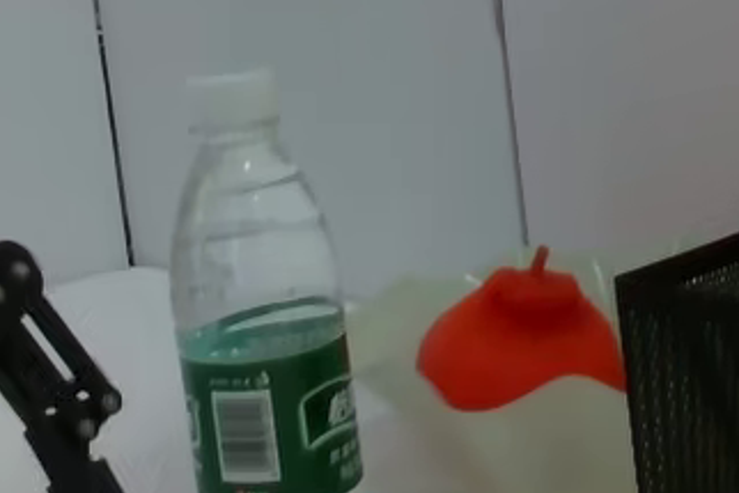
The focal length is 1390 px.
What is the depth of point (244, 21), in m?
0.896
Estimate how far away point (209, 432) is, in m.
0.473
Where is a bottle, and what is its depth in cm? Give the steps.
Position in the image: (265, 356)
Edges: (178, 344), (345, 322)
Span in pixels = √((345 − 178)² + (344 − 322)²) = 168 px
True span ≈ 5.8 cm
Distance from the camera = focal length × true span ÷ span in pixels = 1390 × 5.8 ÷ 168 = 48.0 cm
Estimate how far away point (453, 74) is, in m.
0.759
